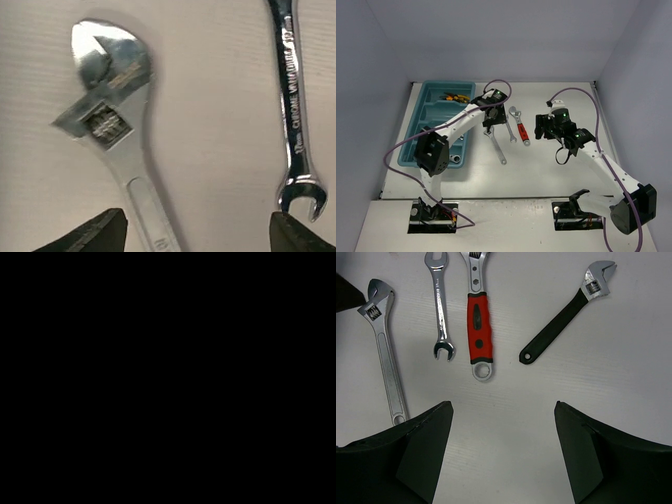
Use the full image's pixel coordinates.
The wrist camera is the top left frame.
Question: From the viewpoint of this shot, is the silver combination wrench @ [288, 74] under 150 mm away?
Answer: nope

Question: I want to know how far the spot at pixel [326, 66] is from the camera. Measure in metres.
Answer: 0.233 m

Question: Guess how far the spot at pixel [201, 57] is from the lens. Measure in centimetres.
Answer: 22.9 cm

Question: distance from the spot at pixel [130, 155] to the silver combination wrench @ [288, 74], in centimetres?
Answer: 10.3 cm

